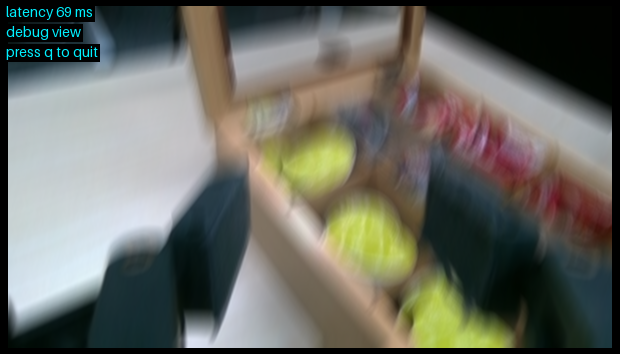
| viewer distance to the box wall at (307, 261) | 19.0 cm |
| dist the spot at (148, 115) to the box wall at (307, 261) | 25.3 cm |
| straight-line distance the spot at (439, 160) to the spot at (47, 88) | 39.8 cm |
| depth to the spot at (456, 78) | 49.8 cm |
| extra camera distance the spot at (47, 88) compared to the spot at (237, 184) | 26.7 cm |
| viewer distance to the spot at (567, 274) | 6.0 cm |
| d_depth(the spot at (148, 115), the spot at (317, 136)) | 7.8 cm |
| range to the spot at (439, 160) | 25.5 cm |
